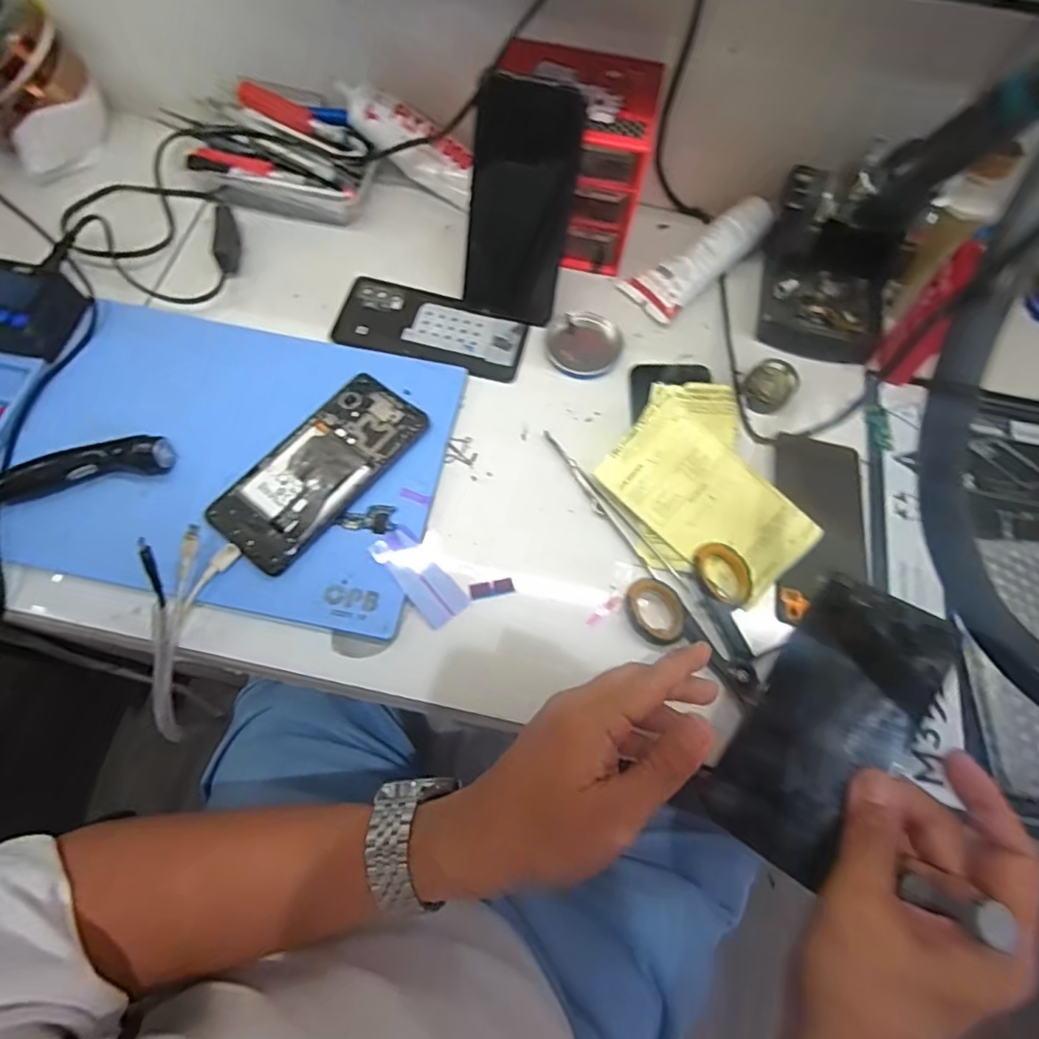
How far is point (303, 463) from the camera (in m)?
0.415
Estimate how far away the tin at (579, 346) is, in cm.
48.5
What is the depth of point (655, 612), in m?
0.388
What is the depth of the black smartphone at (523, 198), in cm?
44.6
